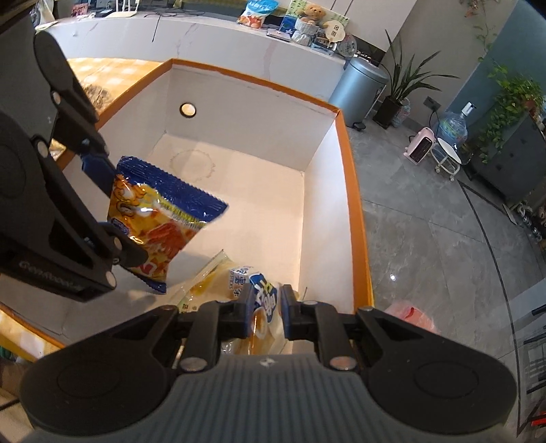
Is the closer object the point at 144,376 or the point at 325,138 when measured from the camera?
the point at 144,376

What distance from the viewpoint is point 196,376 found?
0.168 feet

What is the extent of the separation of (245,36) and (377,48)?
0.91 metres

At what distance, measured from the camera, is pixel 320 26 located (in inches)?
46.97

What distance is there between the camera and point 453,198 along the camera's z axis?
142.8 cm

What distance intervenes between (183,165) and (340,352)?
0.29 meters

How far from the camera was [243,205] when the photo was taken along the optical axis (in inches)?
11.66

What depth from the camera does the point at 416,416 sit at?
0.116ft

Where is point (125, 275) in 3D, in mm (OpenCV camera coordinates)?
(-132, 42, 208)

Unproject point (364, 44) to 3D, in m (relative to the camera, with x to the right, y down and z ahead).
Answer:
(0.647, -1.261, 1.316)

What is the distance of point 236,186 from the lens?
30.8 cm

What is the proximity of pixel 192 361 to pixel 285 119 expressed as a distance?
29.0 centimetres

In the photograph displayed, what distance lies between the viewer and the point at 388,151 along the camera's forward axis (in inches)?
55.60

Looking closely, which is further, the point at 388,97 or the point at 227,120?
the point at 388,97

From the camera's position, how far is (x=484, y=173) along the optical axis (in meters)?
1.71

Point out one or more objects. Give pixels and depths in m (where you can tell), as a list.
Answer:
- pale snack bag (238, 278)
- box (355, 190): 0.195 m

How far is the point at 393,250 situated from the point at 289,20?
4.840ft

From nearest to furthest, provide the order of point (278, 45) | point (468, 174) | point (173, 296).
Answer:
point (173, 296), point (278, 45), point (468, 174)
